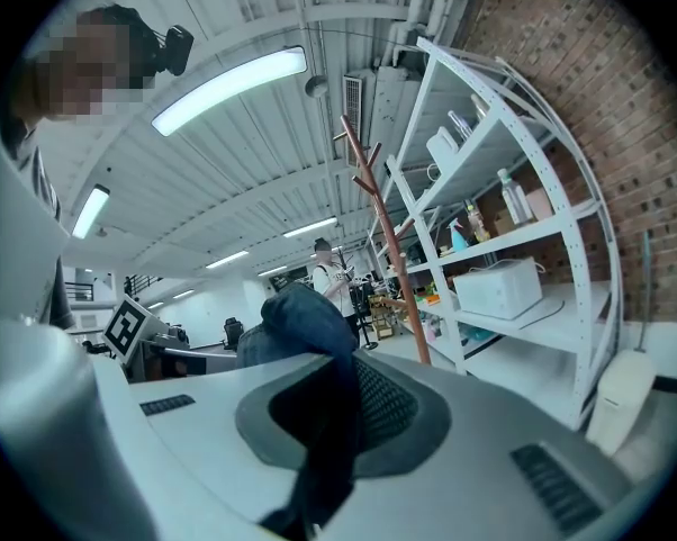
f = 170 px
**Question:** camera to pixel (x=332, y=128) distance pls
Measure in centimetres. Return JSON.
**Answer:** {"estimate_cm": 169.9}

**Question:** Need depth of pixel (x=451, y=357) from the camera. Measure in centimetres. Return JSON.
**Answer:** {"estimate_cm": 122.1}

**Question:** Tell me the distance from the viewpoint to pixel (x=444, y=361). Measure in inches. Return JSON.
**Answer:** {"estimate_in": 56.2}

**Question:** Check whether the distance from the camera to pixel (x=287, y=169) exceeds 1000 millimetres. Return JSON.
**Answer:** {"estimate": true}

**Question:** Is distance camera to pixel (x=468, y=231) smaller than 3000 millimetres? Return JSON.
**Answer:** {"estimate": true}

